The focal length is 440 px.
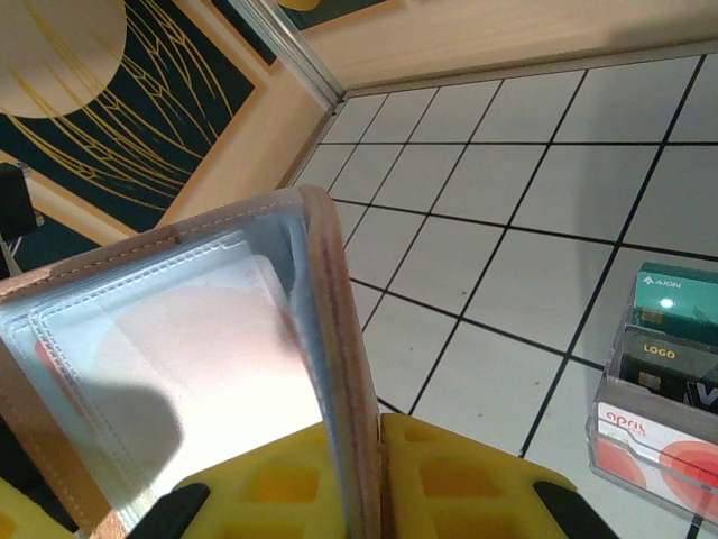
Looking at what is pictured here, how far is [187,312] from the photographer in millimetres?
107

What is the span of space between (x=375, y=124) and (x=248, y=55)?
9.99 inches

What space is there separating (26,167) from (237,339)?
63.0 centimetres

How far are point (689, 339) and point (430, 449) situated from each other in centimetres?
23.4

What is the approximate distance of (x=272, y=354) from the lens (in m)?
0.112

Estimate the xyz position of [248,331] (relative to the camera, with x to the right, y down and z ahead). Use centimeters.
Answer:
(-2.7, 1.4, 11.0)

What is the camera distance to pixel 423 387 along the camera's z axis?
1.280ft

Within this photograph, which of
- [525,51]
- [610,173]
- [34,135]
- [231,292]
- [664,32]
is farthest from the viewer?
[34,135]

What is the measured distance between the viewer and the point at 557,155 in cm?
42.8

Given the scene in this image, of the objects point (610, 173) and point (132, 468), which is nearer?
point (132, 468)

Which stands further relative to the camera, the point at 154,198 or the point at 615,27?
the point at 154,198

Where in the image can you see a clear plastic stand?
[611, 454]

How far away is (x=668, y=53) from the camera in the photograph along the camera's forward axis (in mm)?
409

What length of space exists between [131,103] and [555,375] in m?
0.646

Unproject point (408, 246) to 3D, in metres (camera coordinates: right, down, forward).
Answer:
(0.055, -0.031, 0.489)

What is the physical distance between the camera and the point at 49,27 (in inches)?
21.91

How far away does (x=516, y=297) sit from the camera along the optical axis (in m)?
0.379

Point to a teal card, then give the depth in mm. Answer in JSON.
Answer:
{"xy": [674, 301], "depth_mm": 249}

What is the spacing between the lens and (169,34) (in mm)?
642
